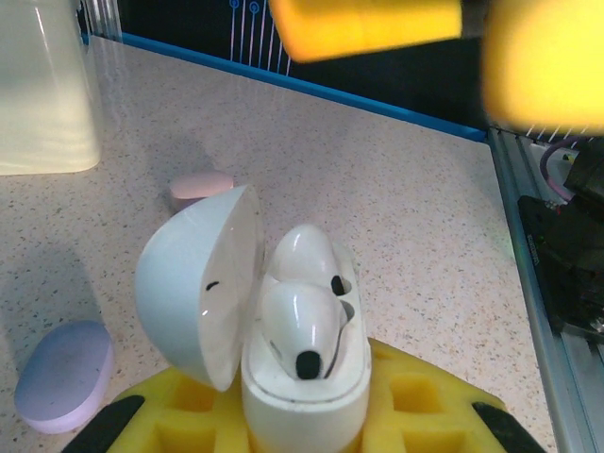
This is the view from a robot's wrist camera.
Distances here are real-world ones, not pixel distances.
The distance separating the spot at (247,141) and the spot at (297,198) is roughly 123 mm.
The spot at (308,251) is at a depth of 73 mm.
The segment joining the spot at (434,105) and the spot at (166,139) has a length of 447 mm.
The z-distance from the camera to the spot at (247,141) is 460 mm.
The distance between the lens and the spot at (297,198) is 389 mm.
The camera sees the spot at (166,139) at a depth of 434 mm.
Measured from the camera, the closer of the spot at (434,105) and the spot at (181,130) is the spot at (181,130).
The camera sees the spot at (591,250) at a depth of 336 mm.
